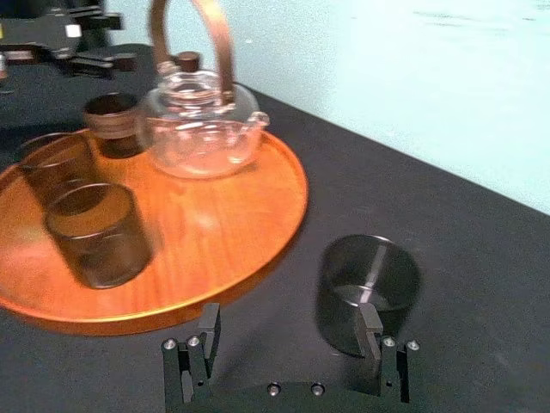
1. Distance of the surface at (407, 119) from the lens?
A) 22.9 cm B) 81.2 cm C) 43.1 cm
C)
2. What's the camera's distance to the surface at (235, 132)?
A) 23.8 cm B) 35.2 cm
B)
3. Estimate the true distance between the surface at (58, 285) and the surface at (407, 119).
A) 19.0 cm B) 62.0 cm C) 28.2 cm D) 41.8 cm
D)
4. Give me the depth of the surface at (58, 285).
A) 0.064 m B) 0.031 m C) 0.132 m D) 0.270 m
D)
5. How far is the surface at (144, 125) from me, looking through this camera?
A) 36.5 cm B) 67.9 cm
A)
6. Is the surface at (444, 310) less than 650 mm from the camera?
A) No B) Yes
B)
